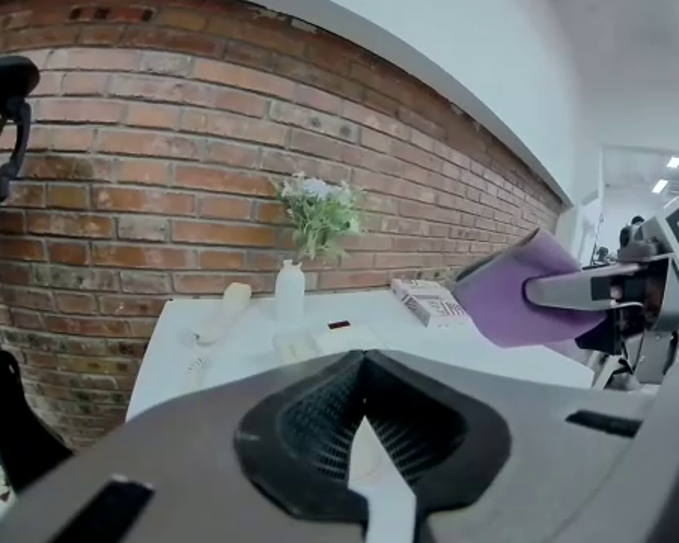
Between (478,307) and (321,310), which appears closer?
(478,307)

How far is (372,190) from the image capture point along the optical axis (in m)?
0.619

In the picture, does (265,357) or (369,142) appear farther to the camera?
(369,142)

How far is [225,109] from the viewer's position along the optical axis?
0.388m

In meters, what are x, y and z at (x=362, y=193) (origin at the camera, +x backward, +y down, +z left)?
(-0.607, -0.219, -0.062)

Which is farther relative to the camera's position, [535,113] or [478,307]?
[535,113]

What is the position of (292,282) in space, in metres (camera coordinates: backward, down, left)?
(-0.461, 0.022, 0.094)

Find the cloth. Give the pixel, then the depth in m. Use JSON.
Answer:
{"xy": [517, 297], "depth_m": 0.181}

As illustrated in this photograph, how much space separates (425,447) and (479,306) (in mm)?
181

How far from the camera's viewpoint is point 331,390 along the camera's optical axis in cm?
8.6

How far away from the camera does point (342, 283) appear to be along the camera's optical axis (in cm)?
67.8

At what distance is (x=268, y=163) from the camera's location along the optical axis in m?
0.473

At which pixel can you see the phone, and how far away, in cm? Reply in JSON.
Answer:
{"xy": [341, 325], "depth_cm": 36.7}

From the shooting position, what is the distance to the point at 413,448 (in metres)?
0.076

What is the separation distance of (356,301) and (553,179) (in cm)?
157.1

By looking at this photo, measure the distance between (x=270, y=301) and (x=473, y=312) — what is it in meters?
0.456

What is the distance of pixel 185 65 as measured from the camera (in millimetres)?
314

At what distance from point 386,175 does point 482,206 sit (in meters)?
0.604

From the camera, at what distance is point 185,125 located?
36.8cm
